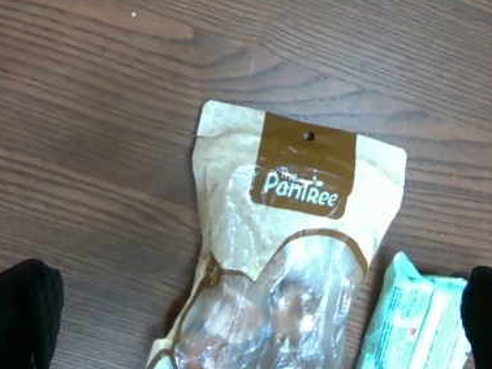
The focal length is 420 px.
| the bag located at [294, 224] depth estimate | 28 centimeters. |
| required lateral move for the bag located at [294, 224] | Right. |
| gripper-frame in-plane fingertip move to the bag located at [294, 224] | 3 centimeters to the right and 11 centimeters down. |
